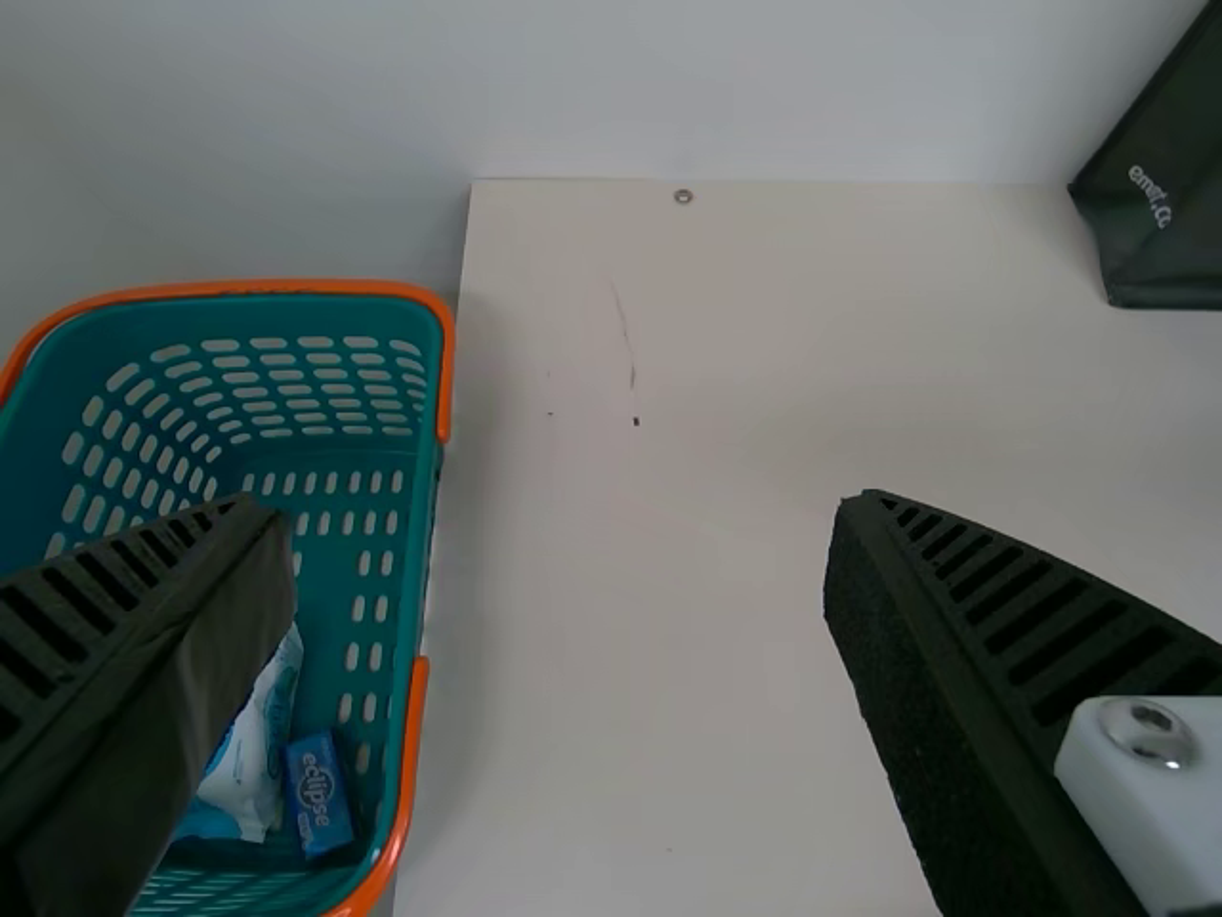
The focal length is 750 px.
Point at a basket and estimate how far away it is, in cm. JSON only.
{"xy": [251, 291], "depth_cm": 49.9}
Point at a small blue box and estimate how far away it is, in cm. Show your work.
Pixel: (321, 795)
Endpoints: (301, 741), (328, 852)
Size in pixels = sqrt((328 - 301)^2 + (852 - 741)^2) = 114 px
Actual size ≈ 7.5 cm
Depth = focal length * actual size / size in pixels = 750 * 7.5 / 114 = 49.3 cm
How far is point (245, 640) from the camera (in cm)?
9.8
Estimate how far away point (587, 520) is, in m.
0.47
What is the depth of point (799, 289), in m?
0.55
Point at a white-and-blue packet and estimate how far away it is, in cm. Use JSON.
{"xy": [251, 767], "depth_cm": 48.6}
